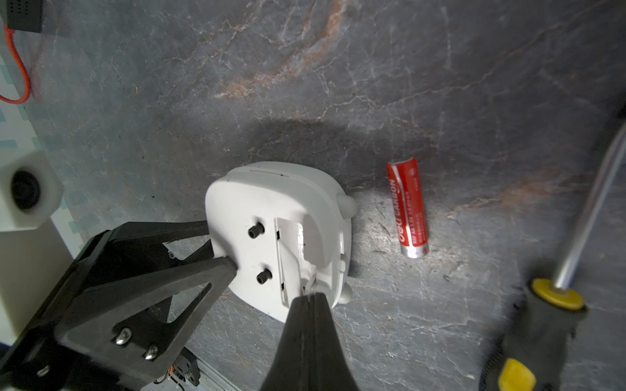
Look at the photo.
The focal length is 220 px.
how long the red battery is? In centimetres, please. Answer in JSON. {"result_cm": 5}
